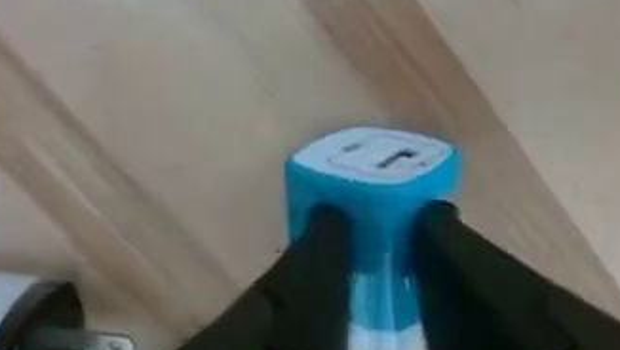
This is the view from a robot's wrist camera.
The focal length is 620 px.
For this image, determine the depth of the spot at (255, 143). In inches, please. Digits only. 5.2
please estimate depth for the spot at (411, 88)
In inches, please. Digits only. 4.8
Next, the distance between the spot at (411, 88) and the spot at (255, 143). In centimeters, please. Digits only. 3.4
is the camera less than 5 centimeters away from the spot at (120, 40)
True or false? false
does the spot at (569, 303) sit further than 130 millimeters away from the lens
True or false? false
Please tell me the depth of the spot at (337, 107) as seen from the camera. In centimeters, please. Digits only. 12.6
